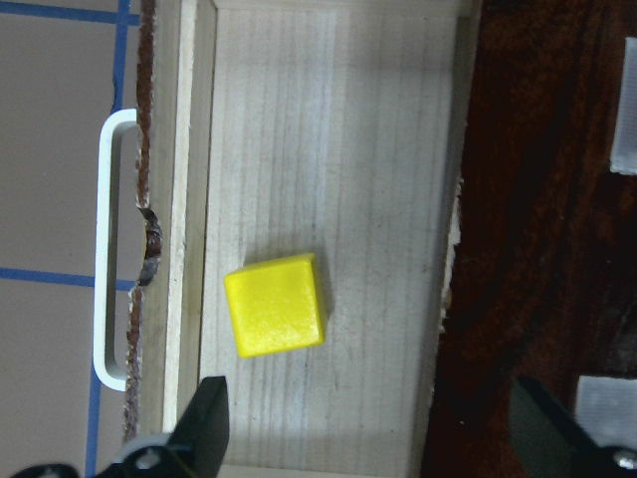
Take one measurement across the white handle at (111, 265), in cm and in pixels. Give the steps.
Physical size ≈ 15.8 cm
Edge pixels: (107, 385), (118, 111)
Apparent size = √((118 − 107)² + (385 − 111)²) = 274 px
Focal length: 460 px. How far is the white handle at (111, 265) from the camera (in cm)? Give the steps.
Depth = focal length × physical size ÷ apparent size = 460 × 15.8 ÷ 274 = 26.5 cm
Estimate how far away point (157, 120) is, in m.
0.234
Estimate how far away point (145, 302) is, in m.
0.238
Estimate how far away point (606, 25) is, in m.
0.206
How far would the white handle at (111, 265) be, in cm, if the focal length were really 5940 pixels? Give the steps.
Depth = focal length × physical size ÷ apparent size = 5940 × 15.8 ÷ 274 = 342.5 cm
